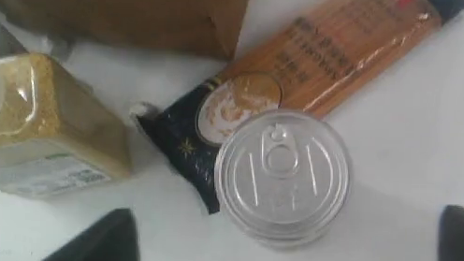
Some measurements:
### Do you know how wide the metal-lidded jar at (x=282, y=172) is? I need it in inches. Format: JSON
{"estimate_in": 2.9}

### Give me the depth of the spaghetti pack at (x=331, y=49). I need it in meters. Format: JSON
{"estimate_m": 0.396}

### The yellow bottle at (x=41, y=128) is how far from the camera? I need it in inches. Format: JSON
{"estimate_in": 9.8}

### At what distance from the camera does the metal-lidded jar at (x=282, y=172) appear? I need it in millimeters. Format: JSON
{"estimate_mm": 255}

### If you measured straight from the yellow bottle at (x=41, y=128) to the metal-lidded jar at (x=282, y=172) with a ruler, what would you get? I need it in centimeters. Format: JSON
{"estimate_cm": 13.2}

